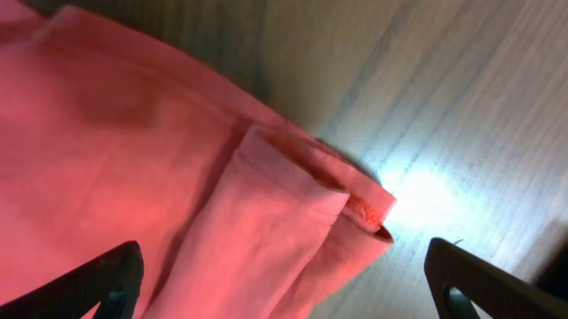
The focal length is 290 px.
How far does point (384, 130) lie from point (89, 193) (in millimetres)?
168

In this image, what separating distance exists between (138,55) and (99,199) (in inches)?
3.32

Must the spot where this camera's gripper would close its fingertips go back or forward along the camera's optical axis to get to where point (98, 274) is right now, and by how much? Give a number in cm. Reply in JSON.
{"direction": "back", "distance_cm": 1.9}

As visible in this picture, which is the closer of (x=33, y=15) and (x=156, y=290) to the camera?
(x=33, y=15)

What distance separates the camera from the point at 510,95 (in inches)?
6.03

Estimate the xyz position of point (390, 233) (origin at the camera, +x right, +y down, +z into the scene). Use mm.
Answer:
(62, 43, 164)

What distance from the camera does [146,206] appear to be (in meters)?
0.164

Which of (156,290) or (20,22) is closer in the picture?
(20,22)

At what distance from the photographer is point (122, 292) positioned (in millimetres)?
86

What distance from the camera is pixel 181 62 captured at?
0.141 m

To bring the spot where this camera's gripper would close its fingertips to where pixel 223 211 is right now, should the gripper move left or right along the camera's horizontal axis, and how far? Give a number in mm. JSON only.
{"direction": "left", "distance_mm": 28}

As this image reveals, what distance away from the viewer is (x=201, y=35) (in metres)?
0.141

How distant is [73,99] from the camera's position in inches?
5.61

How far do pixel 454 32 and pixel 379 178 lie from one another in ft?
0.276

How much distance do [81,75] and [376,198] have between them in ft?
0.524

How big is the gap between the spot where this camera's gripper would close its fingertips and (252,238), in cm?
5.5

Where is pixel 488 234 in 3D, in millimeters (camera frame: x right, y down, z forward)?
(129, 47, 178)

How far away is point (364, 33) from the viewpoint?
143 mm

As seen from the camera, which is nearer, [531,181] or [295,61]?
[295,61]

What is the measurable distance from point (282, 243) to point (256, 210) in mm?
24

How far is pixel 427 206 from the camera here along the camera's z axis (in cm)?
17.1

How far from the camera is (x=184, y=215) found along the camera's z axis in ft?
0.543

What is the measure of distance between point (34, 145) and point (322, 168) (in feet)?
0.498

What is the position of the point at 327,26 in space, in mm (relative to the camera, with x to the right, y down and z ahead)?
(22, -65, 141)

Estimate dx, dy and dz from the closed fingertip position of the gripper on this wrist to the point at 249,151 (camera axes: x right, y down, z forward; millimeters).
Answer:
(-15, -38, 40)
